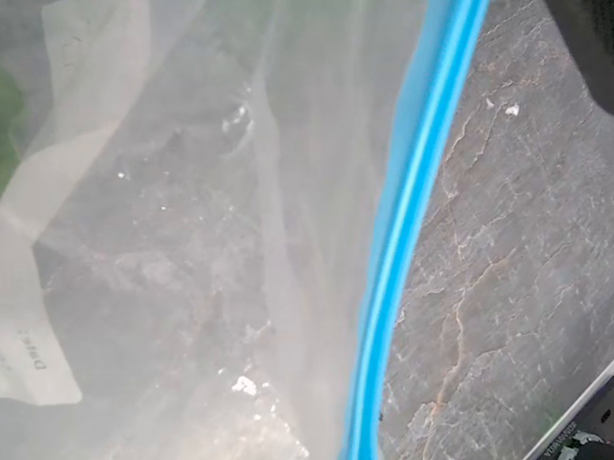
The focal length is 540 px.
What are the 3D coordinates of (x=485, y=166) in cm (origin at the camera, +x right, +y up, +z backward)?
(13.7, 4.4, -40.8)

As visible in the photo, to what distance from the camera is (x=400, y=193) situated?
0.270ft

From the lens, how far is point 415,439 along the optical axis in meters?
0.36

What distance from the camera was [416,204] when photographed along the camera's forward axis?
82mm

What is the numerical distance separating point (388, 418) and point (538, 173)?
228 mm

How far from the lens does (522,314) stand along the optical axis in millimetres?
421

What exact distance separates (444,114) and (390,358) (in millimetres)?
301

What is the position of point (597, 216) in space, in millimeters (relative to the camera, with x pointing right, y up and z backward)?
(264, 11, -480)

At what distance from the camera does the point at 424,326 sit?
37.0 cm

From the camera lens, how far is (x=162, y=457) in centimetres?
27.4

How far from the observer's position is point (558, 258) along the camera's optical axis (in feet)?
1.47

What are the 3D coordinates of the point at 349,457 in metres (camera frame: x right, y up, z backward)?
(0.008, -0.039, -0.095)

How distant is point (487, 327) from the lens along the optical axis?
401mm

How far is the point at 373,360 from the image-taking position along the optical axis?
0.09 metres
